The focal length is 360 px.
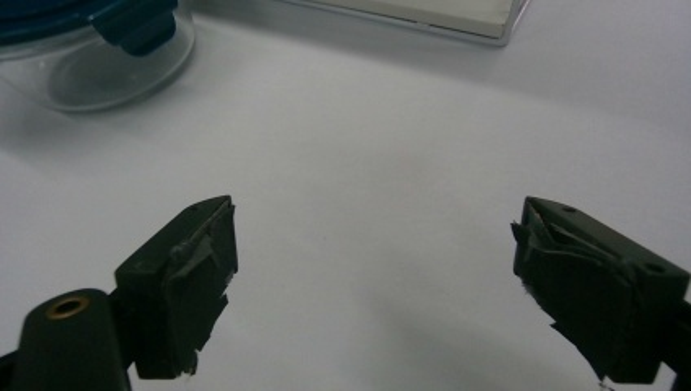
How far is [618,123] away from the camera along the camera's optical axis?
19.4cm

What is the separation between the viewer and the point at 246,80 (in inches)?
9.69

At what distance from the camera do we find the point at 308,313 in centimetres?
15.0

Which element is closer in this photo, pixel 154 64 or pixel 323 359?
pixel 323 359

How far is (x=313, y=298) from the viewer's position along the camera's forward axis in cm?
15.4

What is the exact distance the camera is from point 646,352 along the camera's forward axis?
66 millimetres

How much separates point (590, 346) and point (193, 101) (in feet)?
0.80

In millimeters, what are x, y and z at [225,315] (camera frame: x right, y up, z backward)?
(-52, -52, -153)

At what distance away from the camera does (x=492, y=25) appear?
23.2cm

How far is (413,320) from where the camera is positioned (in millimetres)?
145

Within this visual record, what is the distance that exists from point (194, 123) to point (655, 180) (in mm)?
257

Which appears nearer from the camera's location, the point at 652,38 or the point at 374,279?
the point at 374,279

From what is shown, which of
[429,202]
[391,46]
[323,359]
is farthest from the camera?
[391,46]

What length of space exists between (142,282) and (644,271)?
88mm

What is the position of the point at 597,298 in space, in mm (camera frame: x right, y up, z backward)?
(50, -21, -70)

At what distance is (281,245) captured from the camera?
17.0 cm

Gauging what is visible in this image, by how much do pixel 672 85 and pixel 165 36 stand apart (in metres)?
0.30

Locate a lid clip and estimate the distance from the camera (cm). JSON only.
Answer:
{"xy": [147, 33], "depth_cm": 20.3}
